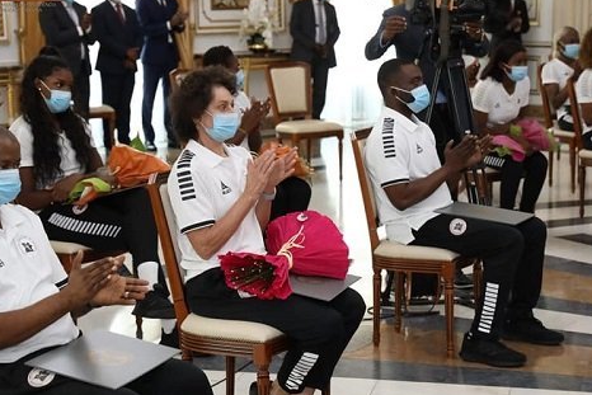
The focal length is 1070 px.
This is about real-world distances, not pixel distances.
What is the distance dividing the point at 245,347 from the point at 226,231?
0.39m

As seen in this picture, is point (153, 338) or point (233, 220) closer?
point (233, 220)

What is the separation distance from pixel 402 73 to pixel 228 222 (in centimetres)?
147

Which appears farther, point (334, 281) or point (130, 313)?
point (130, 313)

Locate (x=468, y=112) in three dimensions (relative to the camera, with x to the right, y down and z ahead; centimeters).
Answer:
(91, -45, 568)

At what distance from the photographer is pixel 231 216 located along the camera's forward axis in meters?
3.59

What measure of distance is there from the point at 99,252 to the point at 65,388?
212 centimetres

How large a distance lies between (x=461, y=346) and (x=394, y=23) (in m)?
1.97

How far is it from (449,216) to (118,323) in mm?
1710

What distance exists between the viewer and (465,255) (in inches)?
181

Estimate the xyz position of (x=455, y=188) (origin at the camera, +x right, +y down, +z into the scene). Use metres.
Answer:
(0.81, -0.05, 5.44)

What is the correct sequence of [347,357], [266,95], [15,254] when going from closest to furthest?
[15,254], [347,357], [266,95]

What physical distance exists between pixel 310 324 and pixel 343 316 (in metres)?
0.25

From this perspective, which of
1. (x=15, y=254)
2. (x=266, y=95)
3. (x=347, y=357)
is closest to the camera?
(x=15, y=254)

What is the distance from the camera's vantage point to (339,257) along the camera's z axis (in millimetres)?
3673

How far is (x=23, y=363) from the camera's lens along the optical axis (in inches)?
111

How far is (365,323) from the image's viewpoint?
17.1 feet

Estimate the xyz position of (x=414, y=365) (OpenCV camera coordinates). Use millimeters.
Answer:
(507, 715, 4567)

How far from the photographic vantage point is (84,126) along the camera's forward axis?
5.03m

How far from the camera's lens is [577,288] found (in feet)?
18.6

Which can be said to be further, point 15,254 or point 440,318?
point 440,318

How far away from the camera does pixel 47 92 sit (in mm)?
4851

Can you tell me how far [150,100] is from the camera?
35.5ft
